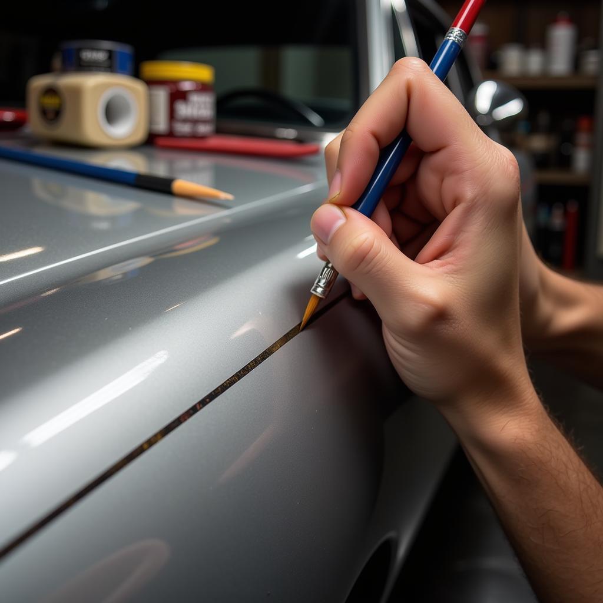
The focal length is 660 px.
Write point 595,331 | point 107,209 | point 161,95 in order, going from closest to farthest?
point 107,209 → point 595,331 → point 161,95

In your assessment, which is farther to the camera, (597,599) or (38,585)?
(597,599)

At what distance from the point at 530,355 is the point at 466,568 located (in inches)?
10.9

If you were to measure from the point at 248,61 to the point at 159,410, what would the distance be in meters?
1.08

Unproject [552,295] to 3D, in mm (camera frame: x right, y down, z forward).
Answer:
(288, -6, 754)

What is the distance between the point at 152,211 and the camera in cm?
55

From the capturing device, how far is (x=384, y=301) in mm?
412

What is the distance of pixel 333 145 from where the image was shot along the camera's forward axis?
1.75 ft

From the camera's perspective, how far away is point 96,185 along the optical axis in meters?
0.65

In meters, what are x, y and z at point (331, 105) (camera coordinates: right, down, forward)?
(0.05, -0.32, 1.08)

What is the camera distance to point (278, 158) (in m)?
0.88

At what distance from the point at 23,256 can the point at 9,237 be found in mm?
45

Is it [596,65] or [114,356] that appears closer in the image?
[114,356]

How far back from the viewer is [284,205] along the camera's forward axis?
0.60 m

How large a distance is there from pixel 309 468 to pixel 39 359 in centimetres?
17

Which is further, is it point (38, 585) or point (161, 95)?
point (161, 95)

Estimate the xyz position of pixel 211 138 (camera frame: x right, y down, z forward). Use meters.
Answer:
(-0.14, -0.26, 1.03)

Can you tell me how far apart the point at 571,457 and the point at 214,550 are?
315 millimetres

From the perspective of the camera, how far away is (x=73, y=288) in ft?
1.24

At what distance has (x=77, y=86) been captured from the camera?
2.97 feet

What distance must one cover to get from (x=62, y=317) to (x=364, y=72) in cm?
78

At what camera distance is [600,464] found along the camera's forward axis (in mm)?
1051

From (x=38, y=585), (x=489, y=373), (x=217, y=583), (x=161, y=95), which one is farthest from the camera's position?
(x=161, y=95)
